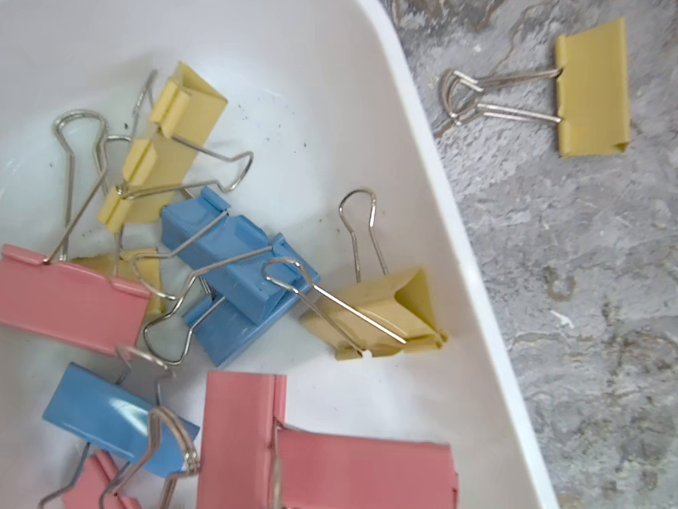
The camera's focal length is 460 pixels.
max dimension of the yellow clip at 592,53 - 5.1cm.
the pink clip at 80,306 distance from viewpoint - 15.3cm.
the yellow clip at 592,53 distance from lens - 19.8cm.
